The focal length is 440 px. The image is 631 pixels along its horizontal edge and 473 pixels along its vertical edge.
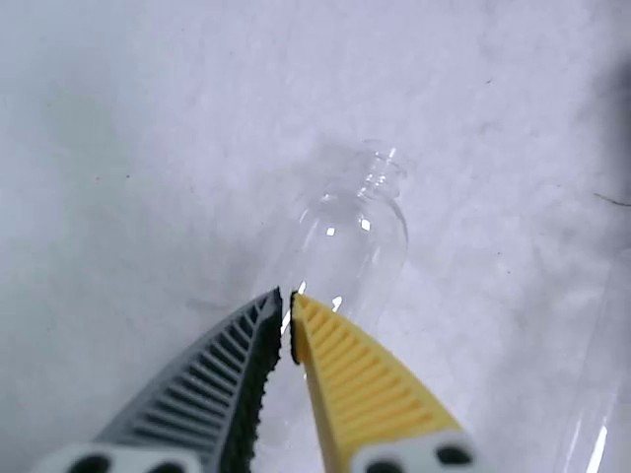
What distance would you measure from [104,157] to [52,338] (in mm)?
76

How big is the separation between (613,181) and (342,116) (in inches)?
4.18

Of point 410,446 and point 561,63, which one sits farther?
point 561,63

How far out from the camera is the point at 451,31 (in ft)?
0.61

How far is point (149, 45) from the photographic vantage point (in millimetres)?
199

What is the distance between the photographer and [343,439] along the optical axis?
0.08 m

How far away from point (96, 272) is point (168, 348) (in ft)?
0.14

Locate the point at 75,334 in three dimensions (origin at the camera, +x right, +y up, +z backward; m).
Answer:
(-0.093, -0.038, -0.173)

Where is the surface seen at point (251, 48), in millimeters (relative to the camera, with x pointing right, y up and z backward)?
(-28, 82, -194)

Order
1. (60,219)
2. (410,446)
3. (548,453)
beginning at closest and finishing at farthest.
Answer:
(410,446) → (548,453) → (60,219)

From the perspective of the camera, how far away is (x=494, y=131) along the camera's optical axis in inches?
6.92

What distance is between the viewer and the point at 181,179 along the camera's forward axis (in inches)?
7.22

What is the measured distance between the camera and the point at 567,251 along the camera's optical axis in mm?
164

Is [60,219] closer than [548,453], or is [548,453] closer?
[548,453]

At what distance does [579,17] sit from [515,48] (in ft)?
0.10

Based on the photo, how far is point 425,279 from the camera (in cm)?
16.6

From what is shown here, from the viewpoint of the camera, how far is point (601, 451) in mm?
149

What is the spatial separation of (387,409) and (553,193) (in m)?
0.12

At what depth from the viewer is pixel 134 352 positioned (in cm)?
16.9

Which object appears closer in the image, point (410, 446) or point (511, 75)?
point (410, 446)

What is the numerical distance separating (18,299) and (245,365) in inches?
4.99

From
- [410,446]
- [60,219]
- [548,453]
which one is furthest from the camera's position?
[60,219]

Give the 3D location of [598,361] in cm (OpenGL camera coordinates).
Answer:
(9.8, -4.3, -15.5)
